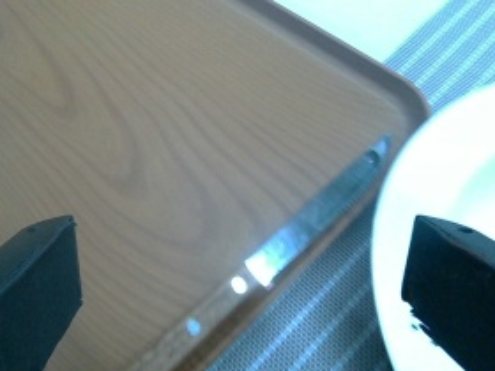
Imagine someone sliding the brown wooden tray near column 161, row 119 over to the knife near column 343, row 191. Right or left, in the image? Right
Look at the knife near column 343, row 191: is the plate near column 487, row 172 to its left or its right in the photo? Right
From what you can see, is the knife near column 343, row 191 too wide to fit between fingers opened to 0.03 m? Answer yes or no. No
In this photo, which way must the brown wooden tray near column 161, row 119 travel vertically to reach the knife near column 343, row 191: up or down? Down
